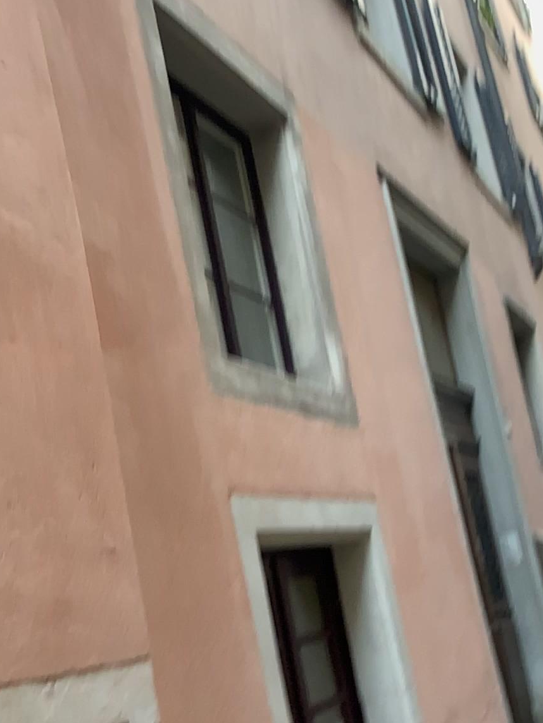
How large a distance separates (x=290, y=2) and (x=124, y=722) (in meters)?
3.93

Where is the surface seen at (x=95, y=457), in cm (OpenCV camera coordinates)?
(-37, 20, 214)

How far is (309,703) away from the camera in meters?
3.69

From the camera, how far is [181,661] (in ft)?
8.10

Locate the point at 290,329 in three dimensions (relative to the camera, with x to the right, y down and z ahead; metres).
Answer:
(0.08, -0.13, 4.14)

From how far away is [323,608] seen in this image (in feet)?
13.3

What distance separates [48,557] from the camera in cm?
192

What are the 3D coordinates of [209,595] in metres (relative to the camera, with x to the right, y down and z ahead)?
(-0.17, 0.63, 2.69)

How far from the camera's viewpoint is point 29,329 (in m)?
2.08

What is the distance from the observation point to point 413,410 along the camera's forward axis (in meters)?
4.88

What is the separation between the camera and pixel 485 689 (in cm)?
475

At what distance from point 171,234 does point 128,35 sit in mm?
639

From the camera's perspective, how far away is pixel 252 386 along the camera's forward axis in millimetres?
3409

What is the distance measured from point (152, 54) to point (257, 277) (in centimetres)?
104

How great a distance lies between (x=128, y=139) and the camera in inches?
119
